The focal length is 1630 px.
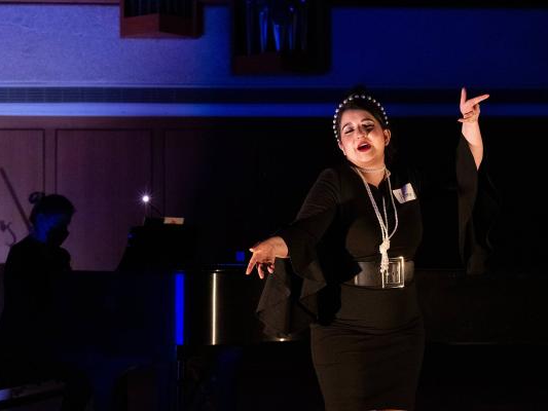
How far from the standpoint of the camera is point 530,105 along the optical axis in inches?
570

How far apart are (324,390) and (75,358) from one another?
2.66 metres

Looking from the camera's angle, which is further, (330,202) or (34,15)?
(34,15)

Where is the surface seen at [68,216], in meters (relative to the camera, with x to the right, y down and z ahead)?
(-1.12, 0.06, 8.88)

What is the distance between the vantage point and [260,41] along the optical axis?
14.2 metres

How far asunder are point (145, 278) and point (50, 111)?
730 centimetres

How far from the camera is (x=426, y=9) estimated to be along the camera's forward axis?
1449cm

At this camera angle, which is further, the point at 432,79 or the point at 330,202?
the point at 432,79

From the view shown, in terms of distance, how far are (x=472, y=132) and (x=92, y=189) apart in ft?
31.0

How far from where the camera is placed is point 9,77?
564 inches

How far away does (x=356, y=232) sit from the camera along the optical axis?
5110mm

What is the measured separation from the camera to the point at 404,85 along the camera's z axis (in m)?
14.4

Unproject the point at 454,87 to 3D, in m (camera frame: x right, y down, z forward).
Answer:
(1.60, -1.04, 14.45)

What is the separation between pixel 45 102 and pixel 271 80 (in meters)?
1.99

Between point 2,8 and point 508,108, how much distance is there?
4547 mm

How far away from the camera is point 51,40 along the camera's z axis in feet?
47.2

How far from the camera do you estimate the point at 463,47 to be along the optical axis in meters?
14.5

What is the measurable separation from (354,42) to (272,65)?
2.60 feet

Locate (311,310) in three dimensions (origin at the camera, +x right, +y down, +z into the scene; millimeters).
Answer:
(118, 335, 5192)

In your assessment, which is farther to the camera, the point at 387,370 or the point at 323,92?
the point at 323,92

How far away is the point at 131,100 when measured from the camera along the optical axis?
14334mm
